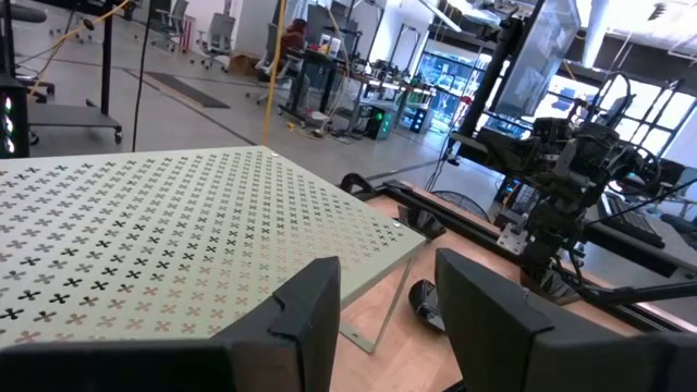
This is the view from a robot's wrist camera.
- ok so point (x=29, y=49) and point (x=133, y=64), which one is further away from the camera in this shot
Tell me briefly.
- Point (x=133, y=64) is more distant.
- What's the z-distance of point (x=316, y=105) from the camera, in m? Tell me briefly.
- Point (x=316, y=105) sits about 4.96 m away.
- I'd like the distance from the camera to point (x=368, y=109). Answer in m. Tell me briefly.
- About 5.14 m from the camera.
